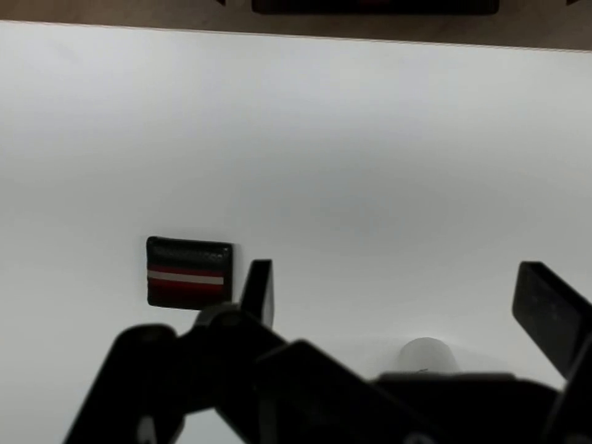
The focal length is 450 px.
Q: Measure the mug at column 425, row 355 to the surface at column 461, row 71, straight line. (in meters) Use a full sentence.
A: In the real scene, the mug at column 425, row 355 and the surface at column 461, row 71 are separated by 0.324 m, point to point.
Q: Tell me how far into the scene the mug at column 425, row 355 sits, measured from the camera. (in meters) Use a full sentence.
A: The distance between the lens and the mug at column 425, row 355 is 0.530 m.
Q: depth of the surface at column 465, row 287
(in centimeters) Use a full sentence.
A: In camera coordinates, the surface at column 465, row 287 has a depth of 54.3 cm.
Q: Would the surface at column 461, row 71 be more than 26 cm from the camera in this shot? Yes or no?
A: Yes
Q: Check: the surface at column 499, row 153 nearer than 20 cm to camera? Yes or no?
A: No
